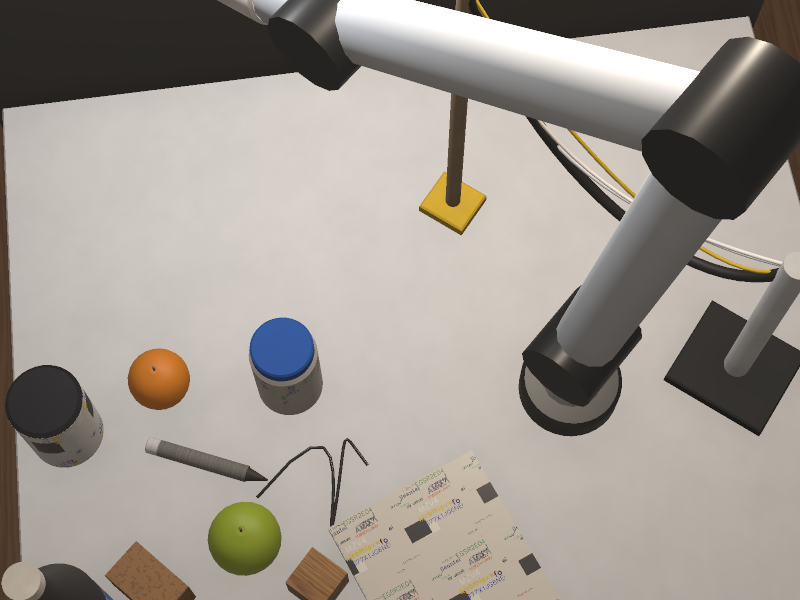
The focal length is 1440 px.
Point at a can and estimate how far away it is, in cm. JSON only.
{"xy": [54, 416], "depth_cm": 136.6}
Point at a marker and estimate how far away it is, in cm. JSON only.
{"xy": [202, 460], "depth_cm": 144.5}
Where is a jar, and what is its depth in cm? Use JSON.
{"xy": [286, 366], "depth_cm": 137.6}
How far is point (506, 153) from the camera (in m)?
1.593
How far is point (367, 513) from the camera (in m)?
1.430
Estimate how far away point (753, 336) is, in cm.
137.6
